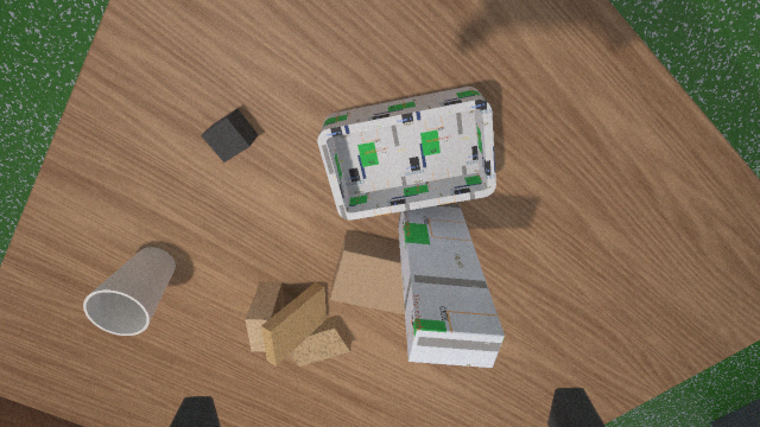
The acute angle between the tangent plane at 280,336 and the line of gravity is 34°.
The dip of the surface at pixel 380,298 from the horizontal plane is 0°.
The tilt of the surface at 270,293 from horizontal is 90°.
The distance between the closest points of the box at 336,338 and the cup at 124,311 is 17.5 cm.
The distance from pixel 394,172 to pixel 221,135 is 18.9 cm.
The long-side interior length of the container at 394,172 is 15.4 cm.
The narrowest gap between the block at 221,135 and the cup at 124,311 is 17.9 cm.
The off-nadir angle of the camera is 31°.
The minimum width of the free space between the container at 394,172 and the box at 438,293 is 1.2 cm.
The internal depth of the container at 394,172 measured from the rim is 4.3 cm.
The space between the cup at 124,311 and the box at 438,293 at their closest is 29.3 cm.
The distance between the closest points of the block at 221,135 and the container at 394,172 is 7.4 cm.
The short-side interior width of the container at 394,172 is 8.9 cm.
